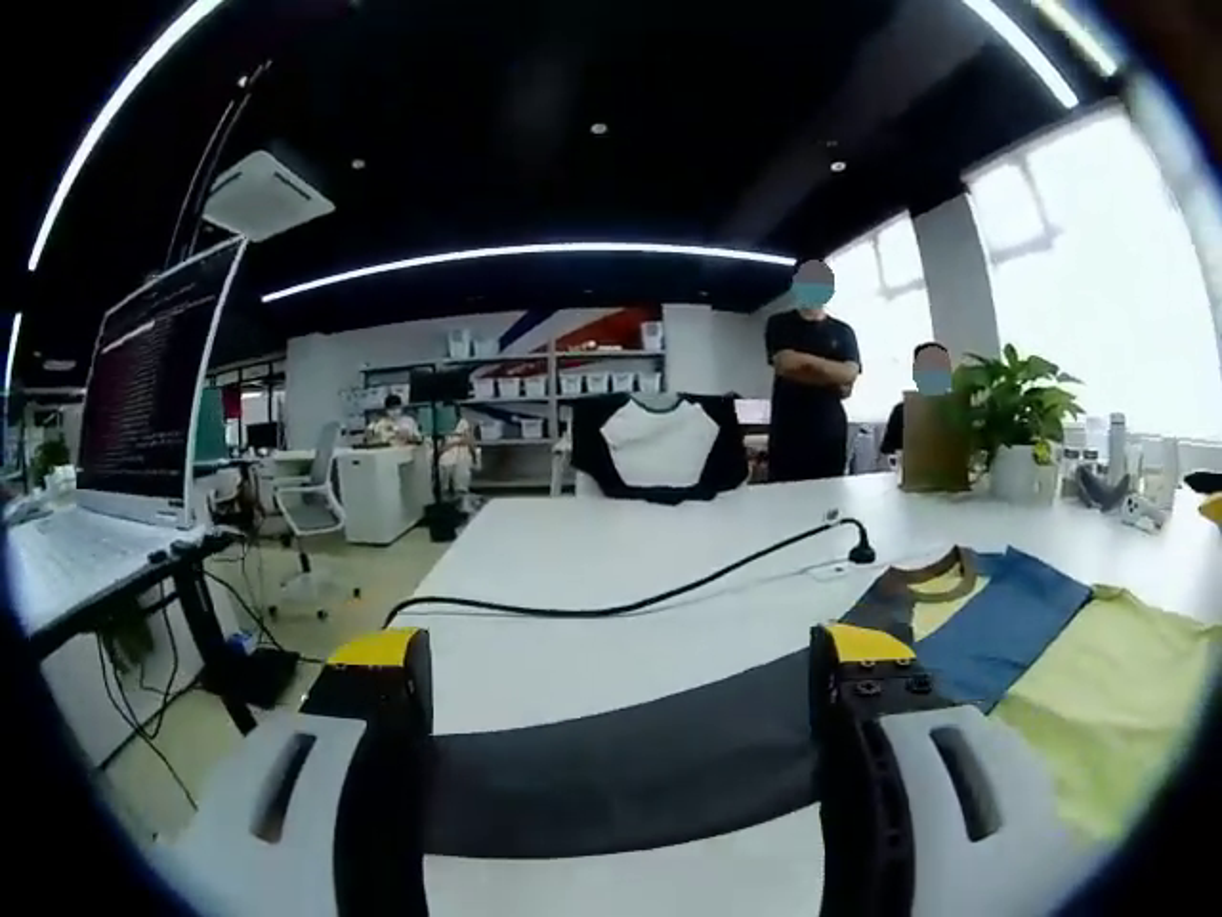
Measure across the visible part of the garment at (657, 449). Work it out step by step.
Physical span ≈ 45.8 cm
Endpoints: (573, 449), (743, 449)
Span in pixels = 743 - 573 = 170 px
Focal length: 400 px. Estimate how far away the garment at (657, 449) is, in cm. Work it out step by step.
Distance from the camera = focal length × physical span / span in pixels = 400 × 45.8 / 170 = 107.8 cm
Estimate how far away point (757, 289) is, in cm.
501.1
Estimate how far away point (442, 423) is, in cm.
340.2
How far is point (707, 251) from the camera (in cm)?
356.7
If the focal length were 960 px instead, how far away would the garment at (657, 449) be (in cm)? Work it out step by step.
Distance from the camera = focal length × physical span / span in pixels = 960 × 45.8 / 170 = 258.6 cm
